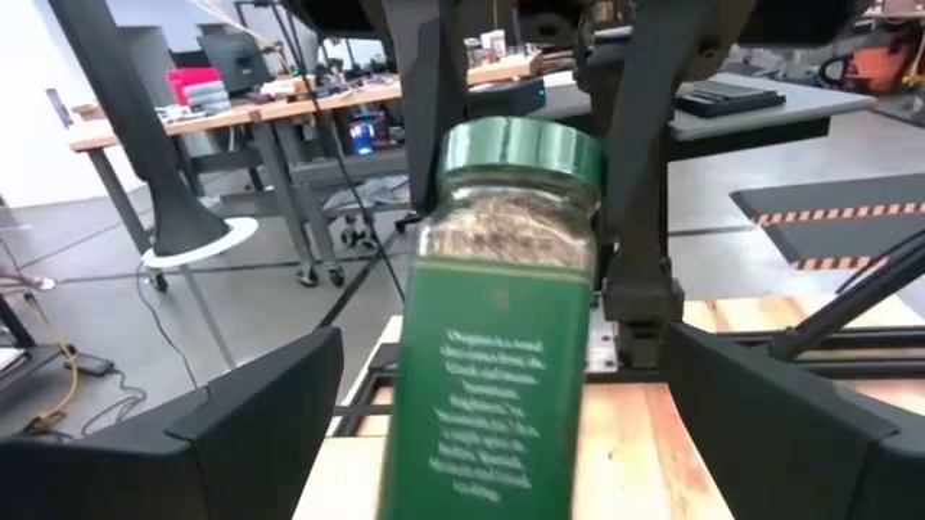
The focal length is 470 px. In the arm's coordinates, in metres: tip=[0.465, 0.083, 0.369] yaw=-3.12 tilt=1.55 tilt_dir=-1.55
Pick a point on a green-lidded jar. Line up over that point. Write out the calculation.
Green-lidded jar: pixel (483, 431)
Where the gripper would land: (509, 346)
Gap right in the image: about -0.007 m
Gap up in the image: about -0.022 m
Image right, in the arm's axes = (cos(yaw), sin(yaw)) = (cos(-3.12), sin(-3.12)) = (-1.000, -0.022)
Image up, in the arm's axes = (-sin(yaw), cos(yaw)) = (0.022, -1.000)
Move = gap right * image right + gap up * image up = -0.007 * (-1.000, -0.022) + (-0.022) * (0.022, -1.000) = (0.007, 0.022) m
Goal = tip + move = (0.465, 0.083) + (0.007, 0.022) = (0.472, 0.105) m
Length of the move = sqrt(0.007^2 + 0.022^2) = 0.023 m
Lined up already (within 0.02 m)? 0.023 >= 0.02, so no
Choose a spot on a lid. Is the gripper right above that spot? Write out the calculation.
Lid: pixel (493, 142)
Where the gripper would land: (509, 346)
Gap right in the image: about 0.004 m
Gap up in the image: about 0.017 m
Image right, in the arm's axes = (cos(yaw), sin(yaw)) = (cos(-3.12), sin(-3.12)) = (-1.000, -0.022)
Image up, in the arm's axes = (-sin(yaw), cos(yaw)) = (0.022, -1.000)
Move = gap right * image right + gap up * image up = 0.004 * (-1.000, -0.022) + 0.017 * (0.022, -1.000) = (-0.004, -0.017) m
Goal = tip + move = (0.465, 0.083) + (-0.004, -0.017) = (0.461, 0.066) m
Length of the move = sqrt((-0.004)^2 + (-0.017)^2) = 0.017 m
Lined up (within 0.02 m)? 0.017 < 0.02, so yes
